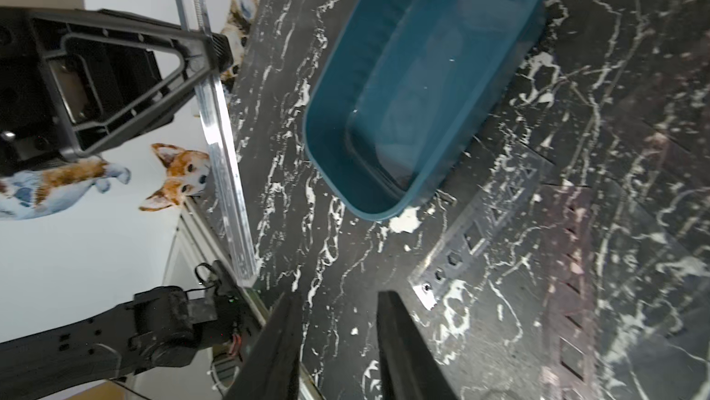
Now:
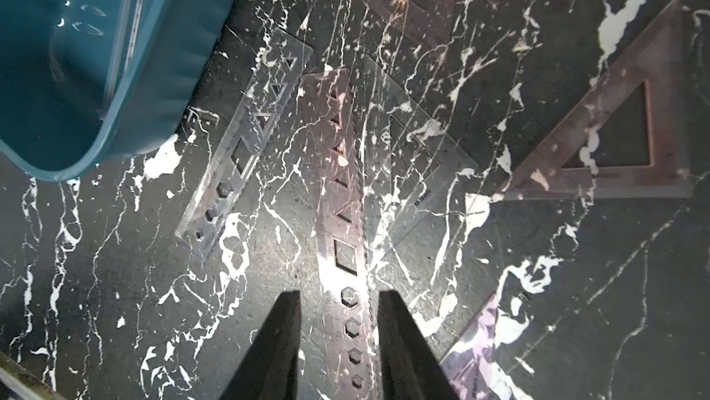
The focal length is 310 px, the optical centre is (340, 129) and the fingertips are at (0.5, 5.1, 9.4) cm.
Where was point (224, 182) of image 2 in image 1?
[454, 252]
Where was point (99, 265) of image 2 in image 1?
[345, 282]
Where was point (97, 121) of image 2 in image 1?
[378, 182]
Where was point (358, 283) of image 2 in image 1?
[584, 390]
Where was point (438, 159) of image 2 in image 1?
[700, 300]
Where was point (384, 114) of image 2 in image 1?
[630, 238]
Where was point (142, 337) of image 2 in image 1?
[368, 350]
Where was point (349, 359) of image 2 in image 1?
out of view
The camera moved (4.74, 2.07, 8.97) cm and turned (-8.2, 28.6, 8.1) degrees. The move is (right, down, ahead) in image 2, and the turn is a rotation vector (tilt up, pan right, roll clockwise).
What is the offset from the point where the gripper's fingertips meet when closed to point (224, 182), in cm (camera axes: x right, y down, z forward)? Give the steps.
Same point in image 1: (454, 252)
Lens distortion: small
With the camera's turn undone = (454, 252) rotated by (8.2, -28.6, -8.1) degrees = (305, 192)
Parallax in x = 305 - 224 = 81 px
Pixels from centre = 305 - 340 = -35 px
Depth = (focal length * move right - pixels from centre * move ahead) / parallax = (310 * 4.74 - (-35) * 8.97) / 81 = (1469.4 - (-313.95)) / 81 = 1783.35 / 81 = 22.0 cm
Right of the camera: about -8.2 cm
Down from the camera: about 3.5 cm
Offset = (right, down, depth) - fingertips = (-8.2, 3.5, 22.0) - (0.5, 5.1, 9.4) = (-8.7, -1.6, 12.6) cm
If I closed now, would that point be between the fingertips? no
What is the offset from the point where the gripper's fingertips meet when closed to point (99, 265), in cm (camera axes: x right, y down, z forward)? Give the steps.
Same point in image 1: (345, 282)
Lens distortion: small
With the camera's turn undone = (345, 282) rotated by (8.2, -28.6, -8.1) degrees = (204, 251)
Parallax in x = 204 - 99 = 105 px
Pixels from centre = 204 - 340 = -136 px
Depth = (focal length * move right - pixels from centre * move ahead) / parallax = (310 * 4.74 - (-136) * 8.97) / 105 = (1469.4 - (-1219.92)) / 105 = 2689.32 / 105 = 25.6 cm
Right of the camera: about -20.0 cm
Down from the camera: about 10.4 cm
Offset = (right, down, depth) - fingertips = (-20.0, 10.4, 25.6) - (0.5, 5.1, 9.4) = (-20.5, 5.3, 16.2) cm
If I closed now, would that point be between the fingertips? no
